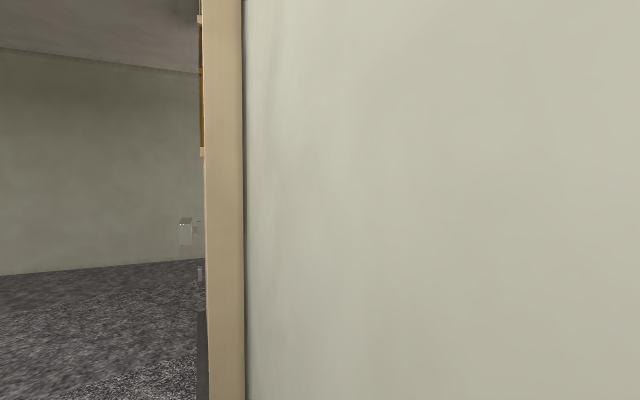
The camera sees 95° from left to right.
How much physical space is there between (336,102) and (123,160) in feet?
15.605

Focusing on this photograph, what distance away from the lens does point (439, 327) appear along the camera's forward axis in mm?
216

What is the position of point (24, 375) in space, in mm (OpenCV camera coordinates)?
(-1919, 1140, 1900)

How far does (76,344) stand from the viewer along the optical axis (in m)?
2.253

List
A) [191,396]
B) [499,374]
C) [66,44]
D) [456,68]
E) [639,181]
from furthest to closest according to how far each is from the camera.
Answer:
[66,44], [191,396], [456,68], [499,374], [639,181]

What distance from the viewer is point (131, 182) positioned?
4.228 meters

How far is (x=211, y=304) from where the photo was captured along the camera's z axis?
1.076 m

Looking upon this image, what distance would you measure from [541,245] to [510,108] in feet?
0.250

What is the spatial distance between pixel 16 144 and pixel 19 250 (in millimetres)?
1367

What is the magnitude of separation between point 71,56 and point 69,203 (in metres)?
1.948

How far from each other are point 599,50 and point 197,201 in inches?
193.05

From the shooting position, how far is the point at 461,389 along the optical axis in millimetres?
199

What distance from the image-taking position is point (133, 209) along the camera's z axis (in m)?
4.263

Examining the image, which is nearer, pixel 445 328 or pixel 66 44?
pixel 445 328

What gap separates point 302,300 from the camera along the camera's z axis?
50.7cm

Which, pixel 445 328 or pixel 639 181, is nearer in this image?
pixel 639 181

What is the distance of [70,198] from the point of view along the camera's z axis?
3972 mm

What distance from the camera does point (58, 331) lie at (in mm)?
2438

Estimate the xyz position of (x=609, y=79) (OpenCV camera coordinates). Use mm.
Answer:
(123, -51, 124)

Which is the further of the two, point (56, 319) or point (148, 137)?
point (148, 137)

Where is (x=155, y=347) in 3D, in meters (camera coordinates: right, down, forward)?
(-1.251, 1.122, 2.225)

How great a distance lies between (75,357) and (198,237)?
8.524 ft

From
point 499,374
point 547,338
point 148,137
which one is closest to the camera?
point 547,338
